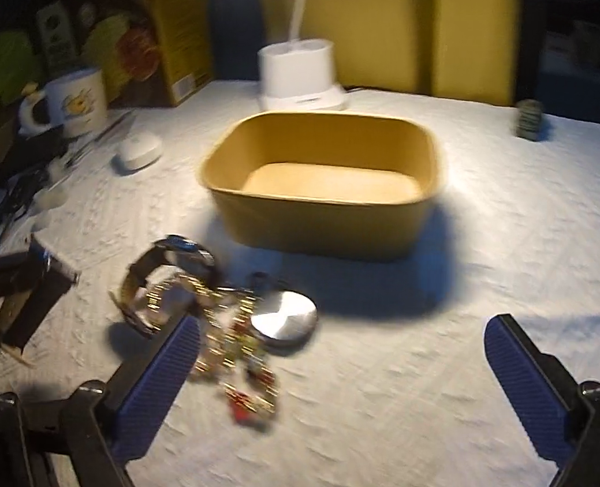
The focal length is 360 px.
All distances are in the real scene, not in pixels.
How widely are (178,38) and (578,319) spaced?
0.550 metres

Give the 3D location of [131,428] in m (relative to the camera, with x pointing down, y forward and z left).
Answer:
(0.043, 0.067, 0.039)

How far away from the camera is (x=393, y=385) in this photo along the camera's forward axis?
6.83 inches

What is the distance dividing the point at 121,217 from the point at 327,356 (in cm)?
22.8

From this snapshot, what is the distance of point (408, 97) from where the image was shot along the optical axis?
0.425 meters

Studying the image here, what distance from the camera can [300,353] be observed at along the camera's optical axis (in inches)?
7.69

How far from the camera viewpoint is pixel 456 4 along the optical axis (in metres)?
0.318

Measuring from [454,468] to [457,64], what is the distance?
1.443 feet

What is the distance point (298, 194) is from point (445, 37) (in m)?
0.292

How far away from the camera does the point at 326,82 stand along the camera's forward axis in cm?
42.2

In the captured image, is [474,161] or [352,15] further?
[352,15]

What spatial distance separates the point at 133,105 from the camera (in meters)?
0.480

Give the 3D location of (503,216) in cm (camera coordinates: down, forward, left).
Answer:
(-2.0, 24.9, -16.2)

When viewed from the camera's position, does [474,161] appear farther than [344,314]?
Yes

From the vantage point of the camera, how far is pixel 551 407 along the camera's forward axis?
0.193 ft

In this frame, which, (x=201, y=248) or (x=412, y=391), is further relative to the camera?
(x=201, y=248)

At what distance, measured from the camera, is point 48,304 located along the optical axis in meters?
0.150

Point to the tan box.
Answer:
(323, 197)
